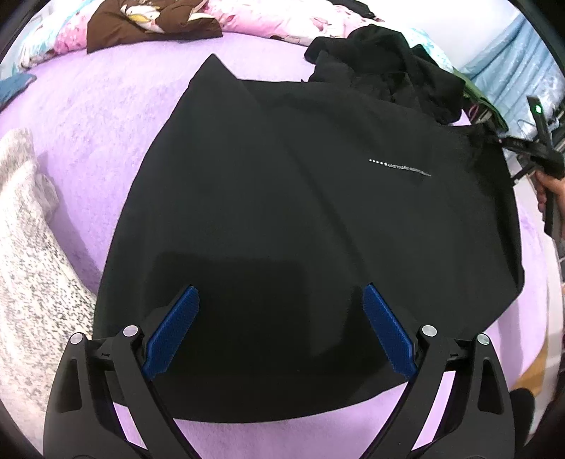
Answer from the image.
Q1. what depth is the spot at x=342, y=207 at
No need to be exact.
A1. ~174 mm

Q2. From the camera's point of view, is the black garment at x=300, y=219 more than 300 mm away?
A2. nope

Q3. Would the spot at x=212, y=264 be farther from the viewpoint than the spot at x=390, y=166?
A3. nope

